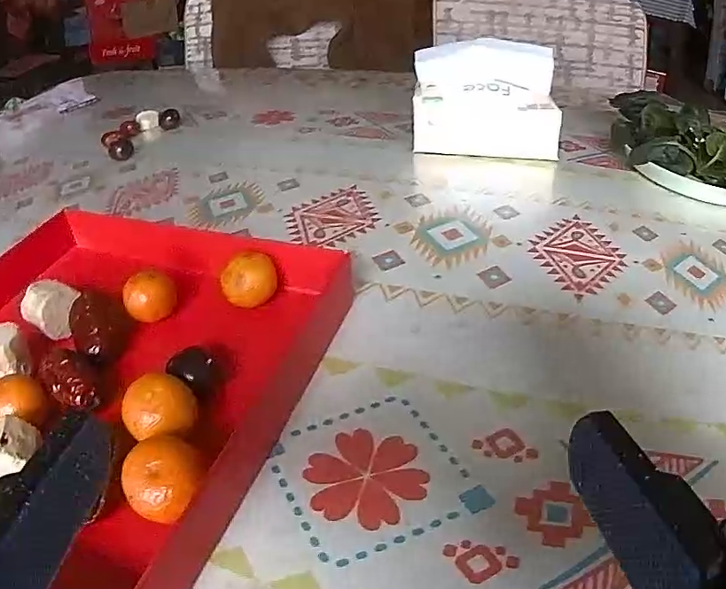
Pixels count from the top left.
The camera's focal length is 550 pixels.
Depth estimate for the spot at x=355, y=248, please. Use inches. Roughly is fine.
15 in
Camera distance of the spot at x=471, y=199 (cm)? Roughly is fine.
43 cm
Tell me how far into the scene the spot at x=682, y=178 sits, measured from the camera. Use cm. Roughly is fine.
41 cm
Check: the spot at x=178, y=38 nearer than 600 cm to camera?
Yes
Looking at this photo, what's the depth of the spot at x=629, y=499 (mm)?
84 mm
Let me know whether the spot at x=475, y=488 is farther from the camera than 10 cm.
Yes
